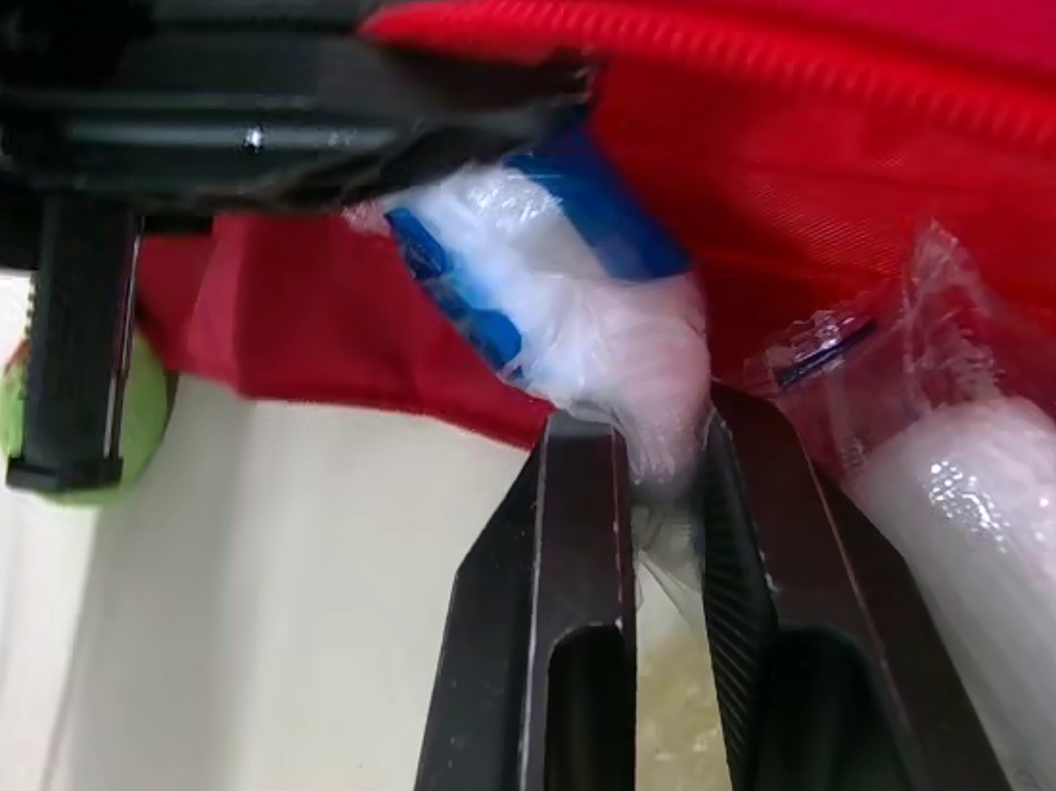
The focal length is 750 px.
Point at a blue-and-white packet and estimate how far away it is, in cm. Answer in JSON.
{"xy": [564, 303], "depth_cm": 8.0}
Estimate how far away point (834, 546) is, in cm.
6.4
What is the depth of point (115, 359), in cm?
11.4
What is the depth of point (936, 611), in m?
0.073
